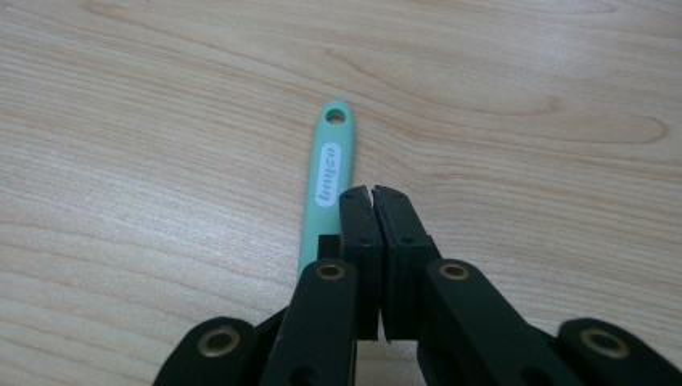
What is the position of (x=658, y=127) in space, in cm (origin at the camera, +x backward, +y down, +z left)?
(-13.7, -2.6, -12.6)

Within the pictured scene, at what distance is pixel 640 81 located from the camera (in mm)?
146

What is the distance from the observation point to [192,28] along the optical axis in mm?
156

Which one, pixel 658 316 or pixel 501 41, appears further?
pixel 501 41

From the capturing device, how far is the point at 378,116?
5.46 inches

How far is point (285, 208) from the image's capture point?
0.407 ft

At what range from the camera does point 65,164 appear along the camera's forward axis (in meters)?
0.130

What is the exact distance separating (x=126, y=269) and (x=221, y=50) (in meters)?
0.096

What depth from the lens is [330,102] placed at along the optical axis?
0.135m

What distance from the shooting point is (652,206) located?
0.125 metres

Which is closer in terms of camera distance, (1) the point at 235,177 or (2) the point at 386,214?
(2) the point at 386,214

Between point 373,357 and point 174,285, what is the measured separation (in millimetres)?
68

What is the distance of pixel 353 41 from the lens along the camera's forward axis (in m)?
0.153

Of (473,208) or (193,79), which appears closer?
(473,208)

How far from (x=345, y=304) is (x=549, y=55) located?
15.0 centimetres

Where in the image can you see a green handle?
(325,182)

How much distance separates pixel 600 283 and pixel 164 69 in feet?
0.600

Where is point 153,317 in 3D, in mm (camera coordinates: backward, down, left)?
(-110, 40, 59)
